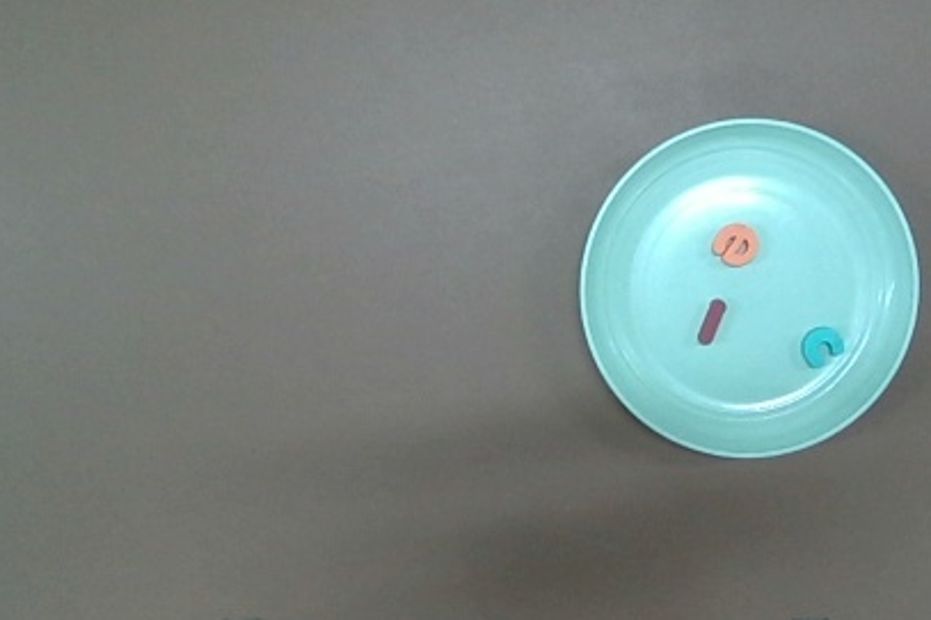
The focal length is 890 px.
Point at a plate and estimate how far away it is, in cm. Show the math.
Location: (810, 330)
Endpoints: (582, 288), (918, 288)
Apparent span = 918 - 582 = 336 px
Physical span ≈ 19.6 cm
Distance = focal length * physical span / apparent span = 890 * 19.6 / 336 = 51.9 cm
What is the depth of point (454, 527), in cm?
55.0
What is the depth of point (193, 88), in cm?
53.1
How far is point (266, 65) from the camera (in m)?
0.53
